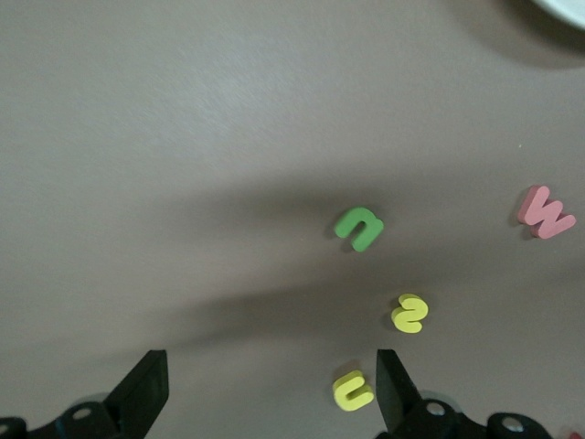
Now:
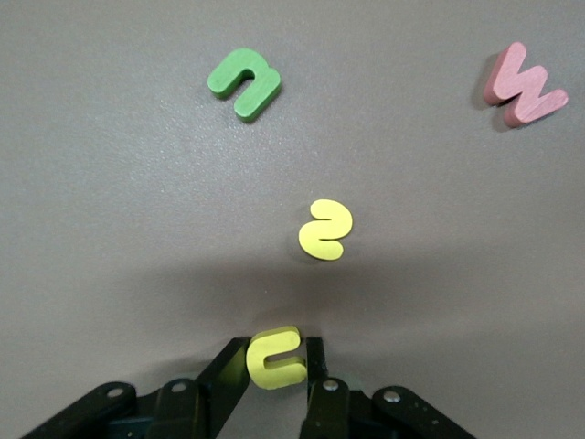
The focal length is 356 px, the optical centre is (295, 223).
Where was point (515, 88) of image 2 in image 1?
[540, 217]
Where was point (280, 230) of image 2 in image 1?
[380, 315]
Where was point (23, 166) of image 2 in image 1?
[215, 289]
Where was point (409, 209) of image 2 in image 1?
[464, 296]
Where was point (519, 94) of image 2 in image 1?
[542, 221]
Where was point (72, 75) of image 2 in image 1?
[243, 229]
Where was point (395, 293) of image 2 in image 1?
[452, 346]
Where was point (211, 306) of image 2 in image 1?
[338, 363]
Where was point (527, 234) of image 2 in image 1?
[541, 304]
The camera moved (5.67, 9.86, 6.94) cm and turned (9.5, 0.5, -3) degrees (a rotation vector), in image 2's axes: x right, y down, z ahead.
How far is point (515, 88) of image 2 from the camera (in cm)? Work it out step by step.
In image 1: (540, 217)
Lens distortion: small
With the camera's turn undone = (540, 217) rotated by (-9.5, -0.5, 3) degrees = (537, 289)
Disparity in y = 289 - 88 = 201 px
Pixels from centre = 289 - 223 = 66 px
Depth = (focal length * move down - pixels from centre * move ahead) / disparity = (356 * 9.86 - 66 * 6.94) / 201 = (3510.16 - 458.04) / 201 = 3052.12 / 201 = 15.2 cm
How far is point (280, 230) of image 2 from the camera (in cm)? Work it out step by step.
In image 1: (380, 315)
Lens distortion: small
With the camera's turn undone = (380, 315) rotated by (-9.5, -0.5, 3) degrees = (375, 386)
Disparity in y = 386 - 230 = 156 px
Pixels from centre = 386 - 223 = 163 px
Depth = (focal length * move down - pixels from centre * move ahead) / disparity = (356 * 9.86 - 163 * 6.94) / 156 = (3510.16 - 1131.22) / 156 = 2378.94 / 156 = 15.2 cm
